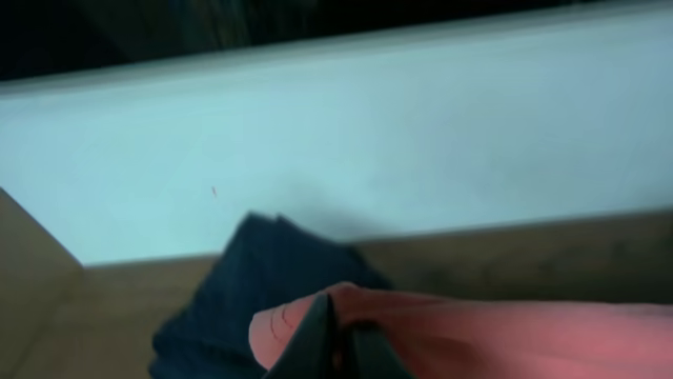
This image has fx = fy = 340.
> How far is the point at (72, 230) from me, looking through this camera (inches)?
About 26 inches.
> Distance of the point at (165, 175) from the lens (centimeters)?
Depth: 57 centimeters.
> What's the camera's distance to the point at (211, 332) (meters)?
The point at (211, 332) sits about 0.45 meters away.
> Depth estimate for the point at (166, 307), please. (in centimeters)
63 centimeters, roughly.
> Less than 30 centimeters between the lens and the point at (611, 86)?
no
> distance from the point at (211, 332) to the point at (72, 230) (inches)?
16 inches or so.
